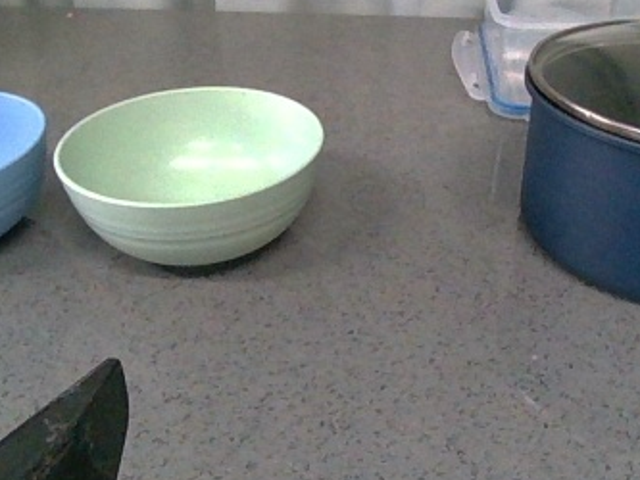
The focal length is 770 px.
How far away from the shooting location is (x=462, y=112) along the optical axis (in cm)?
55.5

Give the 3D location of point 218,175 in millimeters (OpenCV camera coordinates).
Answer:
(-59, -38, 454)

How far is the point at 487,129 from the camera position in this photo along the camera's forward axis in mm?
529

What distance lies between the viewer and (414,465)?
285 mm

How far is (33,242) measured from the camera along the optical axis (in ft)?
1.382

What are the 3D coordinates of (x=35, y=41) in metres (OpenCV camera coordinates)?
(-0.263, -0.185, 0.717)

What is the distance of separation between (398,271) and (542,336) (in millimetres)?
81

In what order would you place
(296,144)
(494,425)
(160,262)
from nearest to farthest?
(494,425)
(160,262)
(296,144)

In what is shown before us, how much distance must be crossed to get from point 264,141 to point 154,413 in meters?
0.190

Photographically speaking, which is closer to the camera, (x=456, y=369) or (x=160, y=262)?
(x=456, y=369)

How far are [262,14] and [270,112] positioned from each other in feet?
1.173

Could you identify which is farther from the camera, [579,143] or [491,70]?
[491,70]

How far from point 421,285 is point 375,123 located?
195 mm

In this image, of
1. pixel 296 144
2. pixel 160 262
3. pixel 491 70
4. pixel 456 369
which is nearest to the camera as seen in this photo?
pixel 456 369

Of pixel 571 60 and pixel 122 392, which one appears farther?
pixel 571 60

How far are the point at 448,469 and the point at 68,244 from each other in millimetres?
242

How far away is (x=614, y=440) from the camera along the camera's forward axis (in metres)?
0.290

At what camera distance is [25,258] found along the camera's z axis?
40.9 centimetres

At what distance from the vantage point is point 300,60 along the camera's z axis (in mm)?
654

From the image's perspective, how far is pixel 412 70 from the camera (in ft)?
2.066

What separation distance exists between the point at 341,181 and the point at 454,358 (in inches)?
6.68

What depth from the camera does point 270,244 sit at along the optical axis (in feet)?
1.353

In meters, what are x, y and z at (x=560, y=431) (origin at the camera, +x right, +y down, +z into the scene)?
(0.094, 0.075, 0.296)
